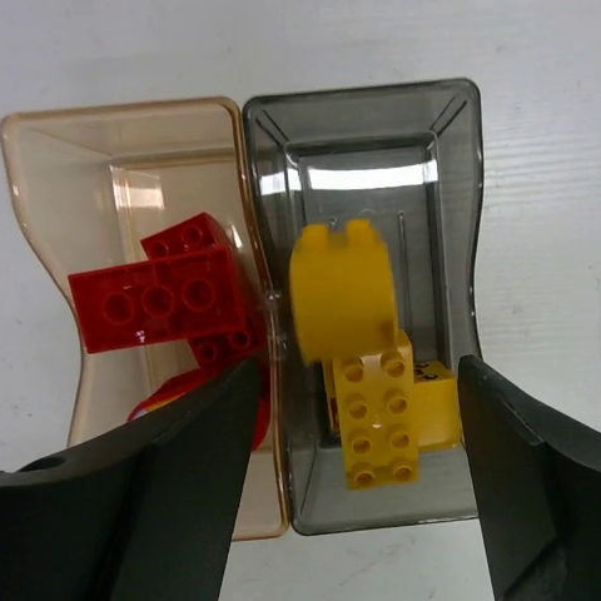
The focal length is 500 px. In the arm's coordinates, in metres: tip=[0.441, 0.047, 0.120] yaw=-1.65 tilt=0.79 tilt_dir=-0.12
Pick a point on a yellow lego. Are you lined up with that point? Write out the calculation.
Yellow lego: pixel (341, 272)
Spot straight below the gripper: (358, 348)
Error right in the image ≈ -0.005 m
Error up in the image ≈ 0.029 m
Image right, in the arm's axes = (cos(yaw), sin(yaw)) = (cos(-1.65), sin(-1.65)) = (-0.079, -0.997)
Image up, in the arm's axes = (-sin(yaw), cos(yaw)) = (0.997, -0.079)
Move = error right × image right + error up × image up = -0.005 × (-0.079, -0.997) + 0.029 × (0.997, -0.079) = (0.029, 0.003) m
Goal = tip + move = (0.441, 0.047) + (0.029, 0.003) = (0.470, 0.050) m
Distance to move = √(0.029² + 0.003²) = 0.029 m
Lined up (within 0.02 m)? 0.029 ≥ 0.02, so no
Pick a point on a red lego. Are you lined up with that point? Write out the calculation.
Red lego: pixel (152, 301)
Spot straight below the gripper: (358, 348)
Error right in the image ≈ -0.079 m
Error up in the image ≈ 0.018 m
Image right, in the arm's axes = (cos(yaw), sin(yaw)) = (cos(-1.65), sin(-1.65)) = (-0.079, -0.997)
Image up, in the arm's axes = (-sin(yaw), cos(yaw)) = (0.997, -0.079)
Move = error right × image right + error up × image up = -0.079 × (-0.079, -0.997) + 0.018 × (0.997, -0.079) = (0.024, 0.077) m
Goal = tip + move = (0.441, 0.047) + (0.024, 0.077) = (0.465, 0.124) m
Distance to move = √(0.024² + 0.077²) = 0.081 m
Lined up (within 0.02 m)? 0.081 ≥ 0.02, so no
